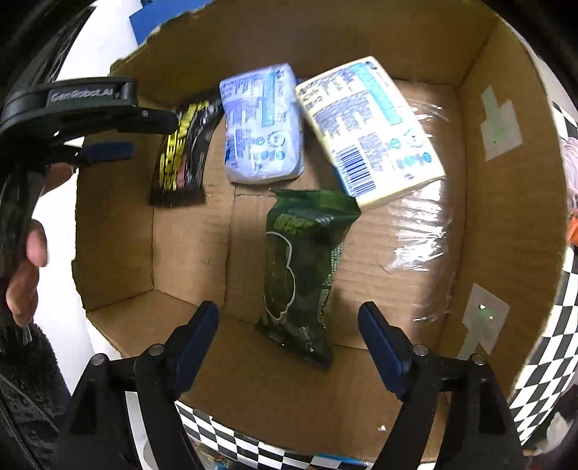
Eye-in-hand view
Taking depth into account, what's the distance between the green packet at pixel 302,268 and the cardboard box at pixel 119,246 in millimetres? Answer in JSON.
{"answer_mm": 210}
Does the point at 322,222 lie beyond 60mm of the camera? Answer in JSON.
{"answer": true}
which is nearer, the cardboard box at pixel 119,246 or the green packet at pixel 302,268
Answer in JSON.
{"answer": "green packet"}
Taking depth into account, what's the distance between the point at 313,241 and the point at 208,231 in millimetres? Answer in JSON.
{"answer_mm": 128}
What distance is the point at 189,248 from the camera at in millimetres? Answer in JSON.
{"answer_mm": 221}
is the point at 278,355 nearer to camera compared to the point at 208,231
Answer in JSON.
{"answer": true}
Please tell me the depth of the point at 409,82 as seen from the camera. In millimetres, please. Answer in JSON.
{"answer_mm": 130}
